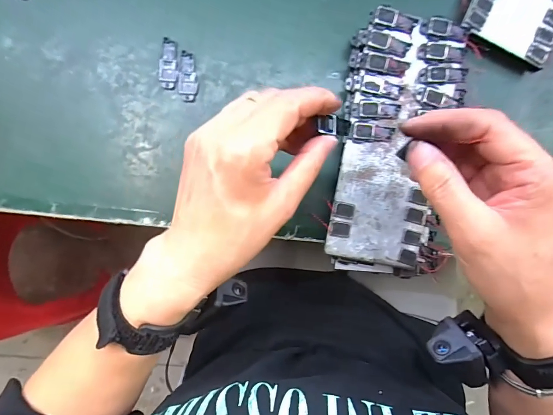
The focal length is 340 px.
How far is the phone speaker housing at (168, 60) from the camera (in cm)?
29.3
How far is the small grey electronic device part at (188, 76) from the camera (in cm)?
29.5
